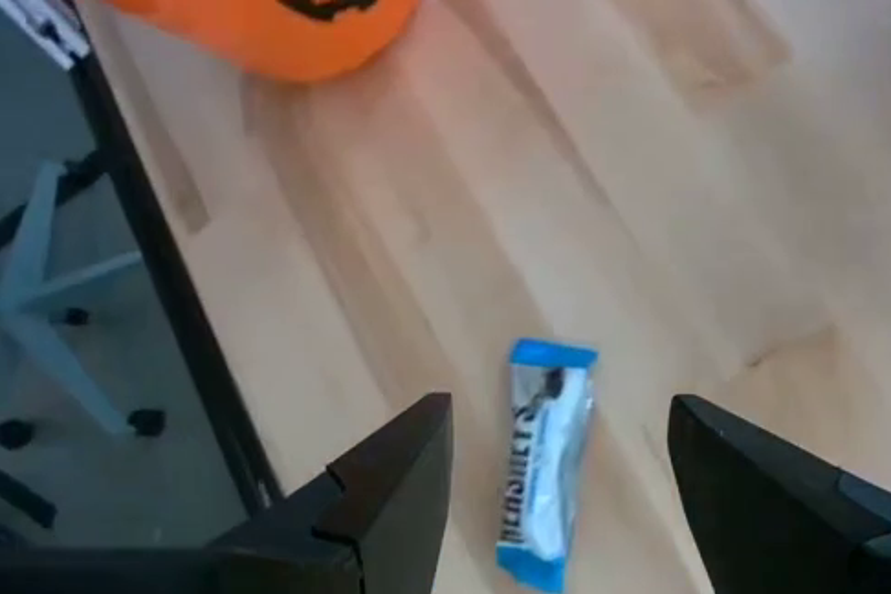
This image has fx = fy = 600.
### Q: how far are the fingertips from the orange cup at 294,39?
Around 19.6 cm, I'd say.

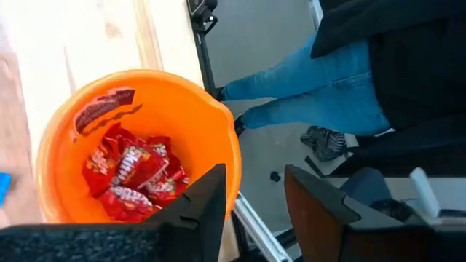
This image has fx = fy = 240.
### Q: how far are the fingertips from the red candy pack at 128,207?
Around 20.5 cm, I'd say.

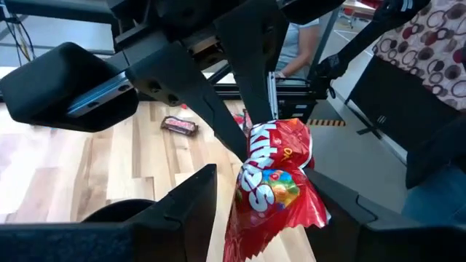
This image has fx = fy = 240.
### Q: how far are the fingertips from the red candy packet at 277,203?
Around 2.6 cm, I'd say.

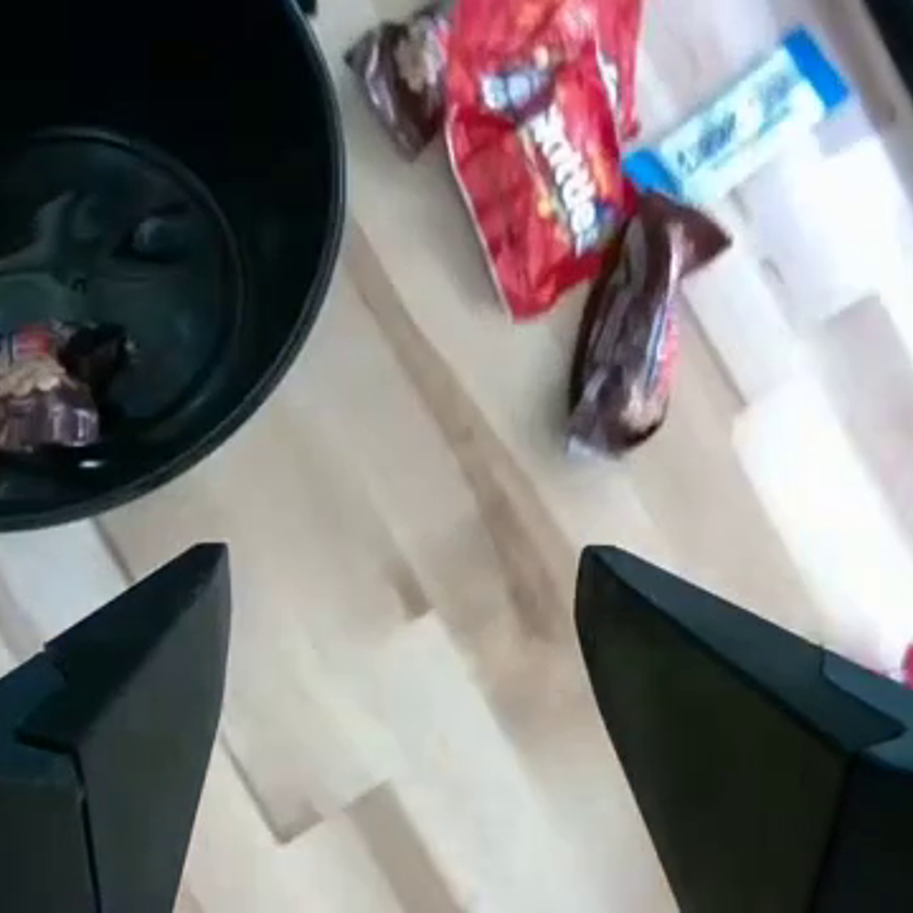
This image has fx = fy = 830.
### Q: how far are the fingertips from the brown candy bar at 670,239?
Around 22.5 cm, I'd say.

